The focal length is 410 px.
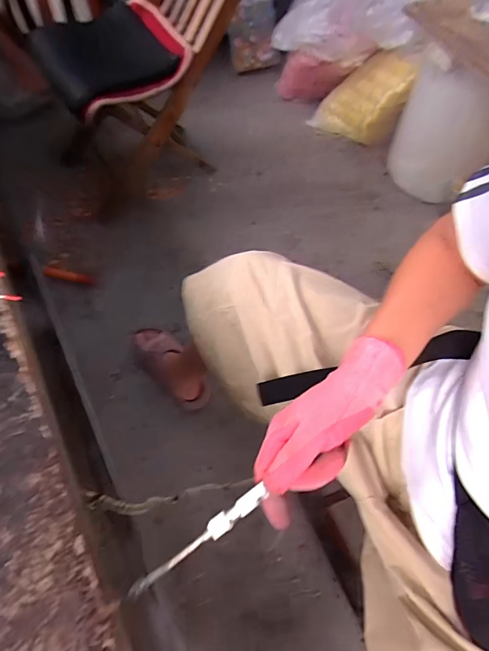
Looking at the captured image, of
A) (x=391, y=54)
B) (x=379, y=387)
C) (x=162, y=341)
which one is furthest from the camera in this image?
(x=391, y=54)

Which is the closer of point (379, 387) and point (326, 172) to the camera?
point (379, 387)

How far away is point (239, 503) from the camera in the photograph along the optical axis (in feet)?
1.049

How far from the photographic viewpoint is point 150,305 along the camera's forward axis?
1.105m

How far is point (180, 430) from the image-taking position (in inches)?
37.16

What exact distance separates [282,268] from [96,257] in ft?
2.507

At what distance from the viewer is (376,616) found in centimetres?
41.7

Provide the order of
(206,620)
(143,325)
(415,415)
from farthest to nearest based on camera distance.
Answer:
(143,325)
(206,620)
(415,415)

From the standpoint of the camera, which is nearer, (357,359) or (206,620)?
(357,359)

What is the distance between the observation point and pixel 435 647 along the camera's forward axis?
0.358 m

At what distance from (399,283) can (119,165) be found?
1.022m

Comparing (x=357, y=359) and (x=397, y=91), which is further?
(x=397, y=91)

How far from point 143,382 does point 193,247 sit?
0.400 m

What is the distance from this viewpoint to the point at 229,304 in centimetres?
64.9

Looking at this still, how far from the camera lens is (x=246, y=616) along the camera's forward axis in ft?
2.577

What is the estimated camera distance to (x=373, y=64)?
50.67 inches

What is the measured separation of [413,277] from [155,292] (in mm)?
838

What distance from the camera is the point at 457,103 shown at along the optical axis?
110.8 centimetres

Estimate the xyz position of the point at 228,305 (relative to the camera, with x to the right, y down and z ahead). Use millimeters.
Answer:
(-25, -32, 650)

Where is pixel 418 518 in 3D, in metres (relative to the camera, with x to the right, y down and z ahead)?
(0.177, 0.196, 0.418)

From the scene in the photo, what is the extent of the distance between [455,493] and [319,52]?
1.337 m

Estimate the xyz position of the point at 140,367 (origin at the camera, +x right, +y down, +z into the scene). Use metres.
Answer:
(-0.265, 0.106, 1.047)

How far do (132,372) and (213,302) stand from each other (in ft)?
1.434
